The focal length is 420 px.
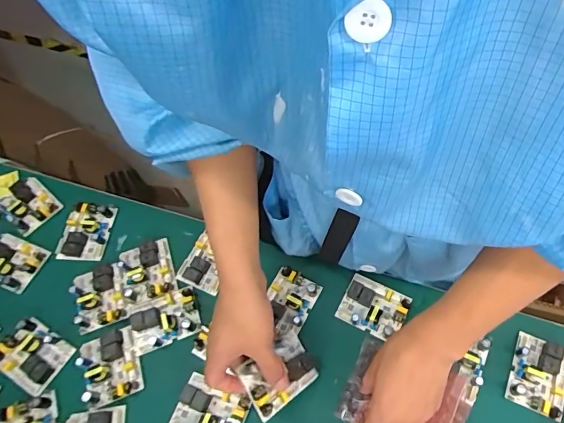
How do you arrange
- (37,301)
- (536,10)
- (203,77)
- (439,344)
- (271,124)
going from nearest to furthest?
(536,10), (203,77), (271,124), (439,344), (37,301)

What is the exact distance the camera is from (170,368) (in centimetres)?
54.2

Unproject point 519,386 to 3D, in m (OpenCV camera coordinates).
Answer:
(0.271, 0.199, 0.450)

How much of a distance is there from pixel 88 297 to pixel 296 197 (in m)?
0.32

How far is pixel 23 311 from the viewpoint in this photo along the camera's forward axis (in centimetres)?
60.7

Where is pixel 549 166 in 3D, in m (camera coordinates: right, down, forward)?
(0.143, -0.024, 0.204)

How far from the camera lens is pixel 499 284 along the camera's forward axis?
1.069 ft

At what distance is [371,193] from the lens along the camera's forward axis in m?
0.28

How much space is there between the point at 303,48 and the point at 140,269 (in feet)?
1.38

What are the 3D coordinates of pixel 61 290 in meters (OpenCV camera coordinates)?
(-0.291, 0.106, 0.617)

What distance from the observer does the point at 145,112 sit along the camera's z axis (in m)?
0.35

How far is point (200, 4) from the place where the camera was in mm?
202

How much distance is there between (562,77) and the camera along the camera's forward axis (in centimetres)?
18.2

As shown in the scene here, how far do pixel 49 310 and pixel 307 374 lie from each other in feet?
1.18

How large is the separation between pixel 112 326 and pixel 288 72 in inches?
17.00

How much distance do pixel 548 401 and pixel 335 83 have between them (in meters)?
0.46

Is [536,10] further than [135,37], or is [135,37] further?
[135,37]

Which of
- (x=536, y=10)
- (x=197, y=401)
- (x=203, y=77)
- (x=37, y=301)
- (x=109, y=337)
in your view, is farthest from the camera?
(x=37, y=301)

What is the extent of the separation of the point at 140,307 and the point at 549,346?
507mm

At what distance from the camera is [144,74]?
23.7 centimetres

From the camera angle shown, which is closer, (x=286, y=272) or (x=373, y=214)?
(x=373, y=214)

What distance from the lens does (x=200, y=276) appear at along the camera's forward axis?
1.893 feet
